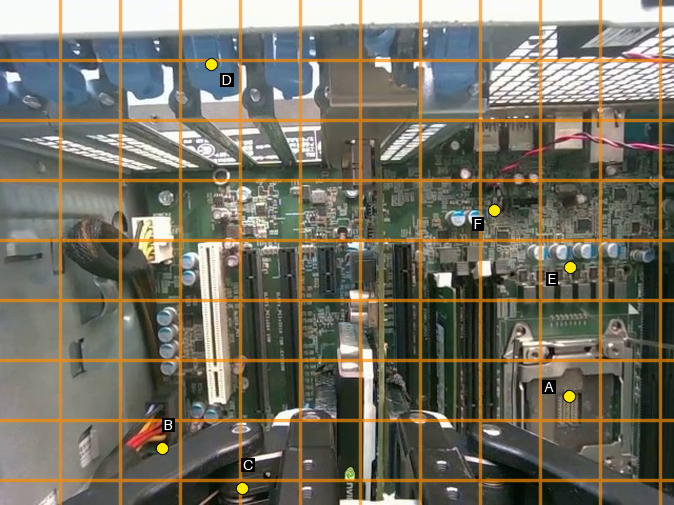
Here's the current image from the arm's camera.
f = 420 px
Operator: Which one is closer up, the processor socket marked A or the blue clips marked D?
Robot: The blue clips.
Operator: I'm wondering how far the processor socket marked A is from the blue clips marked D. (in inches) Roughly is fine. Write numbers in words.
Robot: Ten inches.
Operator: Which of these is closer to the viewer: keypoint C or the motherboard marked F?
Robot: Keypoint C.
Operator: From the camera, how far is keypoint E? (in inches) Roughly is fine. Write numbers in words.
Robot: Nine inches.
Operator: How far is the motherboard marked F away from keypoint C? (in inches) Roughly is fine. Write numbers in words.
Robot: Eight inches.
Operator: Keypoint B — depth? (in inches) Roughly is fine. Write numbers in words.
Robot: Eight inches.
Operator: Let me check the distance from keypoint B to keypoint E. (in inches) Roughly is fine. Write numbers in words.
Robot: Nine inches.
